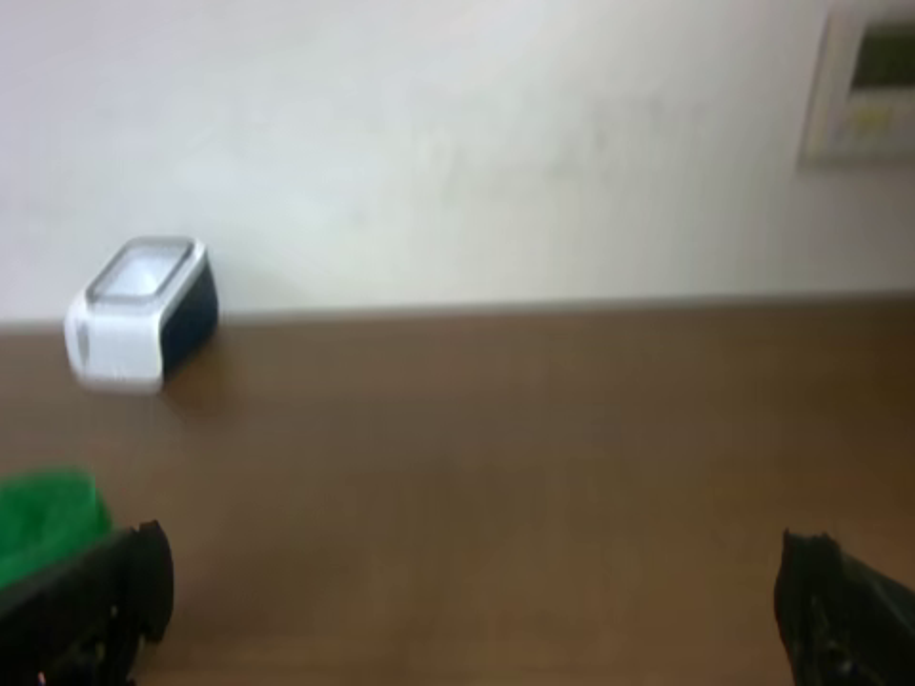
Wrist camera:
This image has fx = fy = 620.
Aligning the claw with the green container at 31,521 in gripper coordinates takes 17.5 cm to the left and 10.1 cm down.
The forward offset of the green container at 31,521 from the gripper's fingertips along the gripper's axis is 12.6 cm.
